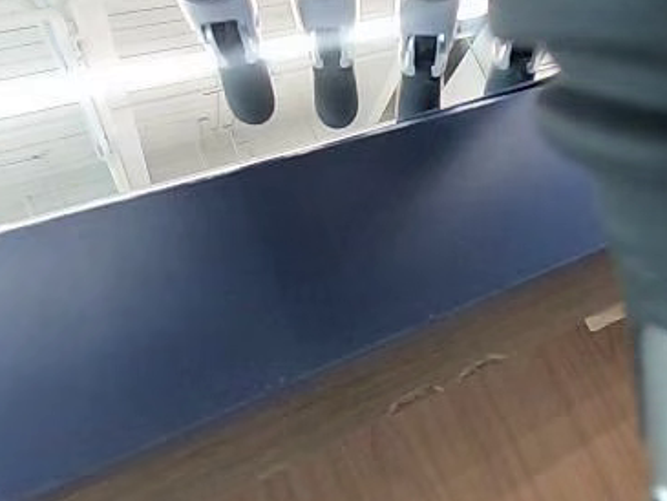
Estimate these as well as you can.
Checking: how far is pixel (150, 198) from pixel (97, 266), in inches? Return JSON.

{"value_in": 0.8}

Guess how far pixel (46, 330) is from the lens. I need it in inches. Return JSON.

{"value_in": 4.7}

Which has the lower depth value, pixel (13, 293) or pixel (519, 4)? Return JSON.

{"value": "pixel (519, 4)"}

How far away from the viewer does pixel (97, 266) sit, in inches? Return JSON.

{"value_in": 4.9}

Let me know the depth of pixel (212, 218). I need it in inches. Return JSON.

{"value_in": 5.3}

